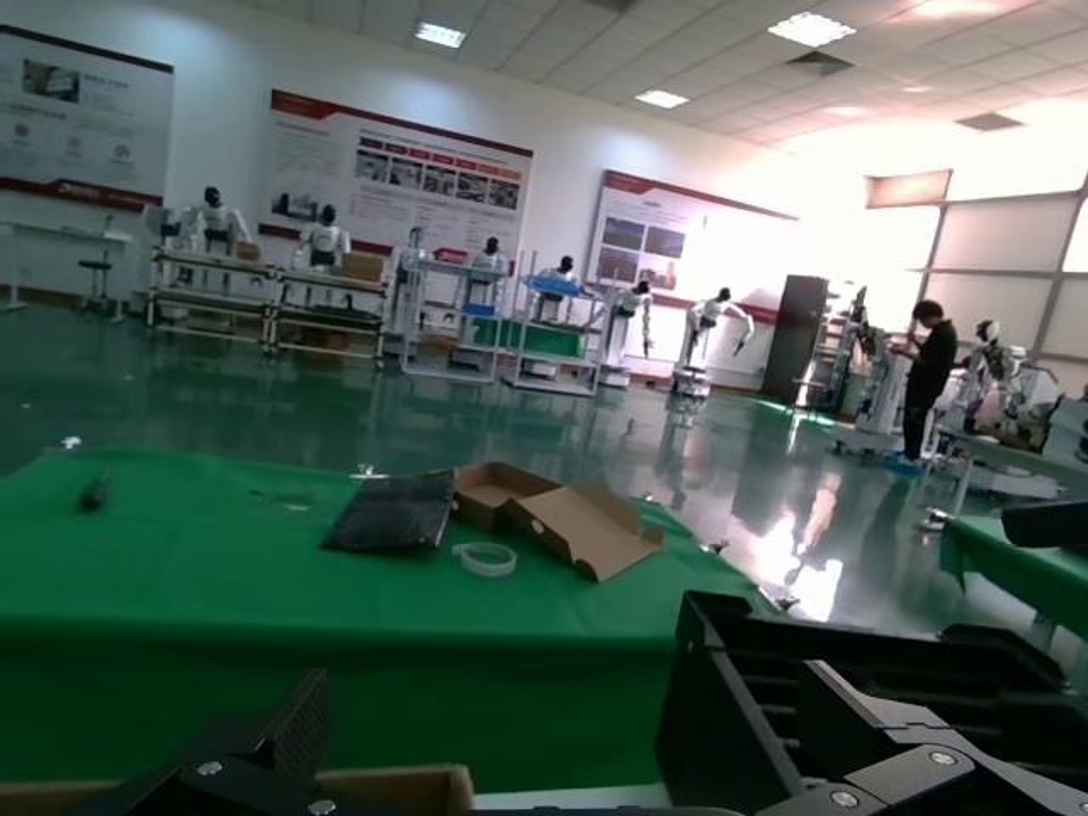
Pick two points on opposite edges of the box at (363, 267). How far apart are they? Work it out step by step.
Actual span ≈ 42.2 cm
Edge pixels: (343, 264), (383, 270)
Span in the image = sqrt((383 - 343)^2 + (270 - 264)^2) = 40 px
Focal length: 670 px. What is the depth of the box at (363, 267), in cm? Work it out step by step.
Depth = focal length * actual span / span in the image = 670 * 42.2 / 40 = 706.9 cm
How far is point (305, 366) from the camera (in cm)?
626.4
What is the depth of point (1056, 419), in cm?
351.0
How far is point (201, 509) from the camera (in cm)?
103.5
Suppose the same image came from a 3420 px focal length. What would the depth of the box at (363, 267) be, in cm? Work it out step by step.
Depth = focal length * actual span / span in the image = 3420 * 42.2 / 40 = 3608.1 cm
